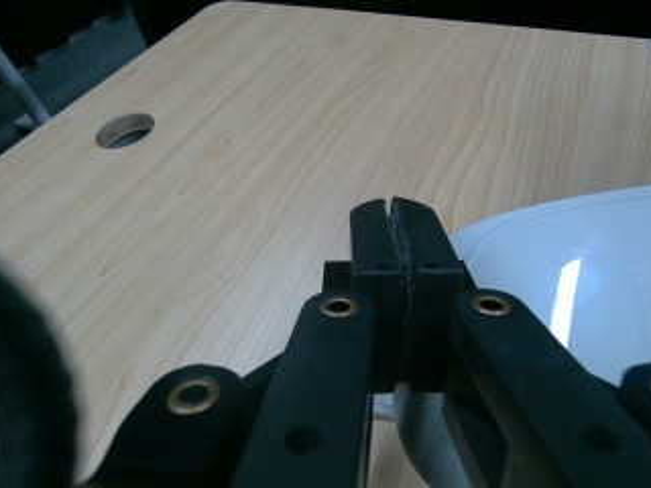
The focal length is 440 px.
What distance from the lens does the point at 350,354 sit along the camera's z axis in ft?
0.21

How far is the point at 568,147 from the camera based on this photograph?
29.2cm

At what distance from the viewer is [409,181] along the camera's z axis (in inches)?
11.59

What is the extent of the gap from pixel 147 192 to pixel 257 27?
0.25 m

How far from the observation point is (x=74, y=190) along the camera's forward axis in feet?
1.13

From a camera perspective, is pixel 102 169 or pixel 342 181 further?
pixel 102 169

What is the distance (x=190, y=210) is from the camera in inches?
12.23

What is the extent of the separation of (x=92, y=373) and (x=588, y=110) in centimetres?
36.6

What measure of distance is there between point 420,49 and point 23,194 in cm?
35.1

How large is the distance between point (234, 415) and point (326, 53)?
0.42m

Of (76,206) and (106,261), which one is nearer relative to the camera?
(106,261)

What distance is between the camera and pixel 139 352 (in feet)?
0.80

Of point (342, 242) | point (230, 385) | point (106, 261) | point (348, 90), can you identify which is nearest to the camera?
point (230, 385)

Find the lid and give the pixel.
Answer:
(639, 295)

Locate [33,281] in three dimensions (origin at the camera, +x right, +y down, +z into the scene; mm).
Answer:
(-183, 24, 290)

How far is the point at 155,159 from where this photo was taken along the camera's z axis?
354mm

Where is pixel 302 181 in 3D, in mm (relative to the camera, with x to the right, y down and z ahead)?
(-16, -43, 311)

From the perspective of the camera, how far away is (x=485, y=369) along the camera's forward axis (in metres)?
0.06
